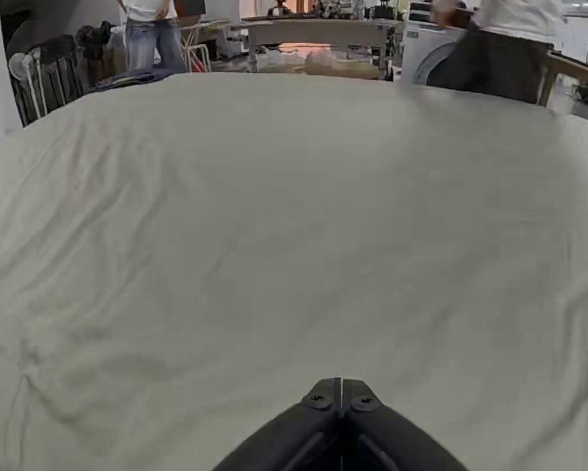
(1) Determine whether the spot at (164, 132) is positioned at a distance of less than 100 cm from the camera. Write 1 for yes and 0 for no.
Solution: 1
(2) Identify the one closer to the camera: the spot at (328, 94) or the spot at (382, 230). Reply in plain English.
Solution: The spot at (382, 230), it seems.
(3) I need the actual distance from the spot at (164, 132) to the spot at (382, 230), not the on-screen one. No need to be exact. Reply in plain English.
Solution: I'd say 44 cm.
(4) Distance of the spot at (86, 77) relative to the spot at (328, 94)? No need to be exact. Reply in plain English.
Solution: The distance is about 491 cm.
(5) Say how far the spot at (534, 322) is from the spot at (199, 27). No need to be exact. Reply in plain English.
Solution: The distance is about 501 cm.
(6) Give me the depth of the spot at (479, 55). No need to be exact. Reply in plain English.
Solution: Roughly 83 cm.
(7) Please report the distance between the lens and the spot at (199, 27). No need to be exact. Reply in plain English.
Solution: It's about 383 cm away.
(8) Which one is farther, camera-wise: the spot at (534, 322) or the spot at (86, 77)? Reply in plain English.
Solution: The spot at (86, 77) is the farther one.
